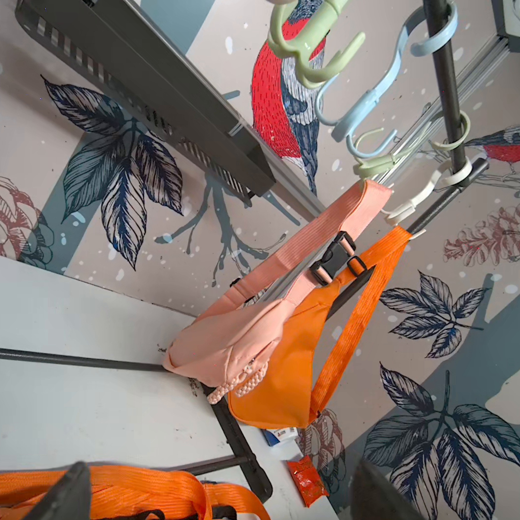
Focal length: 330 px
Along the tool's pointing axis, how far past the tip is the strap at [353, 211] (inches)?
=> Something like 14.0 inches.
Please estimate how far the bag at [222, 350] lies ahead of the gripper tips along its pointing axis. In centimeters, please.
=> 30.7 centimeters from the fingertips.
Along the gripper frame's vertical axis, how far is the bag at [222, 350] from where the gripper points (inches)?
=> Go 7.4 inches down.
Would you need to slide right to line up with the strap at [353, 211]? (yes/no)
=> yes
